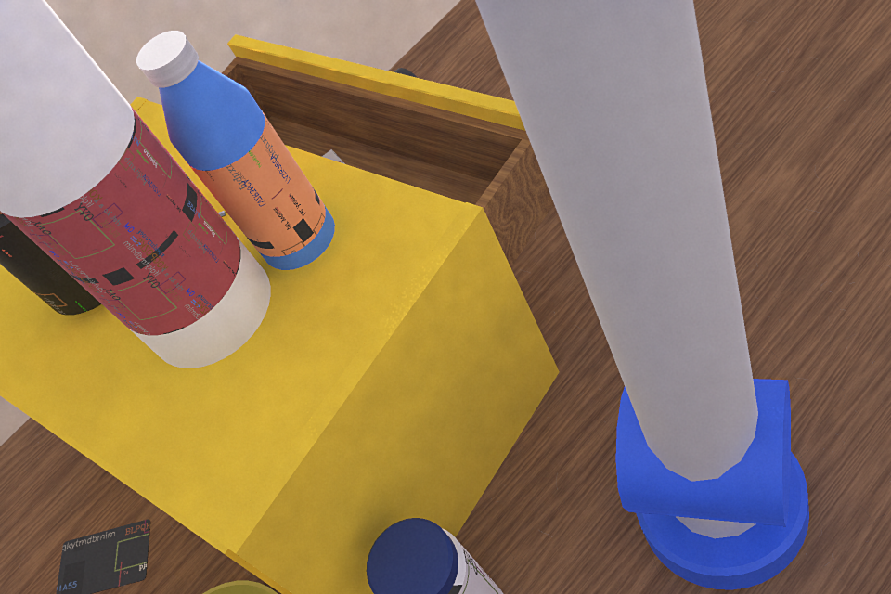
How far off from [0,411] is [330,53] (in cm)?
63.5

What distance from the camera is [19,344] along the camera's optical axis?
66.9 cm

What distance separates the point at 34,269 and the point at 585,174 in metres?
0.428

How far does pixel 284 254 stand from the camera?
1.998ft

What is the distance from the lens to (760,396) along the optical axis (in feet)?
1.775

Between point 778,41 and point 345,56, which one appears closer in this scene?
point 778,41

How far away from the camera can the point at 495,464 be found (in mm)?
720

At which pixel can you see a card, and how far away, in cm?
(105, 560), 79.8 cm

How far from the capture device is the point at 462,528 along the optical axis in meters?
0.709

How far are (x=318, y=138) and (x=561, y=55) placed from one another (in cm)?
57.9

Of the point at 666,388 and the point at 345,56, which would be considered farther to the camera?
the point at 345,56

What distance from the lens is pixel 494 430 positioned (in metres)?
0.702

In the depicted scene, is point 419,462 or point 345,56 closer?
point 419,462

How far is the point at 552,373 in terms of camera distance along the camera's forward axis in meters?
0.749

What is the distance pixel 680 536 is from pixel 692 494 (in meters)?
0.087

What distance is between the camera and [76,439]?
0.599 m

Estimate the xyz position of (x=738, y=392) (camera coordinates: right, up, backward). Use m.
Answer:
(0.147, -0.048, -0.474)

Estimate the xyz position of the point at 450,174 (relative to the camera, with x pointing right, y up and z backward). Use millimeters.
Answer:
(4, 99, -760)
